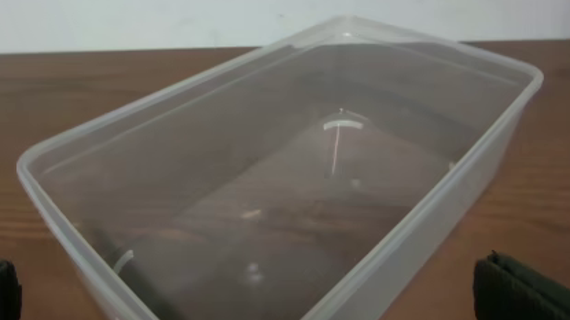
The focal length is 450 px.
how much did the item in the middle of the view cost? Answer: Can't tell its price from the photo.
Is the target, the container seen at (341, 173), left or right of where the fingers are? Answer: Right
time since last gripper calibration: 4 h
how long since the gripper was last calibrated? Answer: 4 h
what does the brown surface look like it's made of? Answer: It looks like wood, or a wood-grain finish.
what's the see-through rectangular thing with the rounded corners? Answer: an empty open container
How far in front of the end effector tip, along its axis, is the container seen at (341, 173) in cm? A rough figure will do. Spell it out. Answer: Twenty-five centimetres
